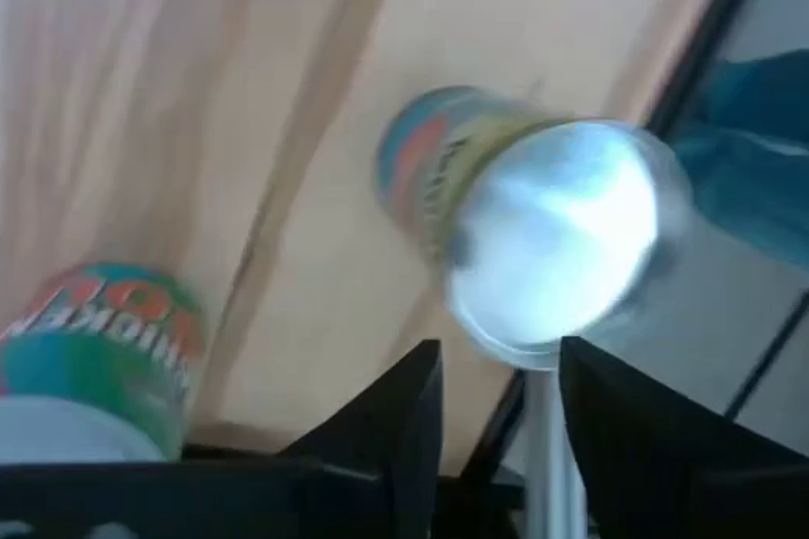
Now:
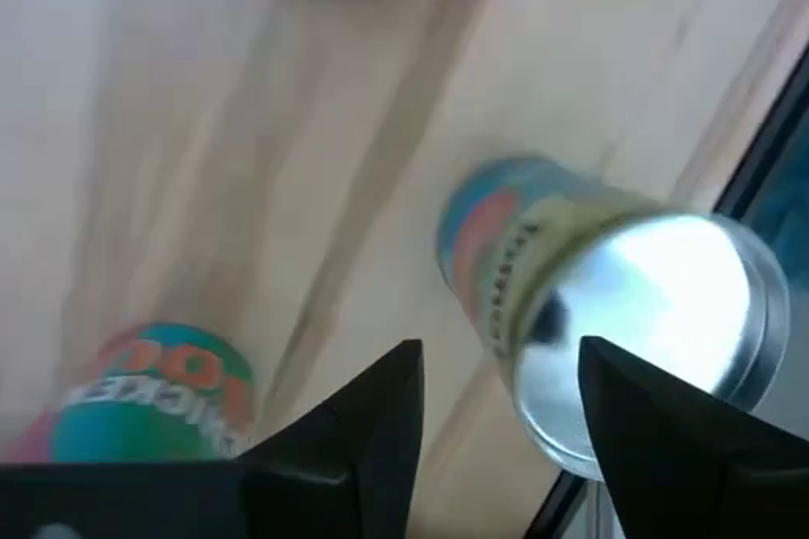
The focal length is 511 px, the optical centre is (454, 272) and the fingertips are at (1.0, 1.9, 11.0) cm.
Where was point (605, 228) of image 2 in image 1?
[519, 136]
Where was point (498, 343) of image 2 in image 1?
[436, 249]
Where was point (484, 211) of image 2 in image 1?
[418, 135]
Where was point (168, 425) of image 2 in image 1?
[118, 351]
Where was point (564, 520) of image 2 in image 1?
[513, 427]
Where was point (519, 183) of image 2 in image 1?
[446, 107]
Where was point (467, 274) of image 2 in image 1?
[404, 191]
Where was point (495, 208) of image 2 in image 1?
[427, 131]
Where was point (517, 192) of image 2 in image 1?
[445, 115]
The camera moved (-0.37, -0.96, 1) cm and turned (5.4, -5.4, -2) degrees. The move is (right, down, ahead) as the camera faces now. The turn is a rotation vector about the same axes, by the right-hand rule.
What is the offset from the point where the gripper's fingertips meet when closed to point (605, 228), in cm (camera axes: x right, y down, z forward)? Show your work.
Same point in image 1: (519, 136)
Lens distortion: small
Corrected for the turn = (519, 136) rotated by (-5.4, 5.4, 2) degrees = (571, 188)
Shift in y = 188 − 228 = -40 px
Pixels from centre = 188 − 272 = -84 px
Depth = (focal length × move down − pixels from centre × move ahead) / shift = (511 × (-0.96) − (-84) × 1) / (-40) = (-490.56 − (-84)) / (-40) = -406.56 / (-40) = 10.2 cm
Right of the camera = (x − centre x) × depth / focal length = (605 − 454) × 10.2 / 511 = 3.0 cm
Down from the camera = (y − centre y) × depth / focal length = (228 − 272) × 10.2 / 511 = -0.9 cm
Offset = (right, down, depth) − fingertips = (3.0, -0.9, 10.2) − (1.0, 1.9, 11.0) = (2.0, -2.8, -0.8) cm
Would closing now pinch that exact spot? no
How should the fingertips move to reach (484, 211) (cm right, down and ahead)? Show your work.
Same point in image 1: (418, 135)
Lens distortion: small
Corrected for the turn = (418, 135) rotated by (-5.4, 5.4, 2) degrees = (470, 185)
Shift in y = 185 − 211 = -26 px
Pixels from centre = 185 − 272 = -87 px
Depth = (focal length × move down − pixels from centre × move ahead) / shift = (511 × (-0.96) − (-87) × 1) / (-26) = (-490.56 − (-87)) / (-26) = -403.56 / (-26) = 15.5 cm
Right of the camera = (x − centre x) × depth / focal length = (484 − 454) × 15.5 / 511 = 0.9 cm
Down from the camera = (y − centre y) × depth / focal length = (211 − 272) × 15.5 / 511 = -1.9 cm
Offset = (right, down, depth) − fingertips = (0.9, -1.9, 15.5) − (1.0, 1.9, 11.0) = (-0.1, -3.8, 4.5) cm
Would closing now pinch that exact spot? no
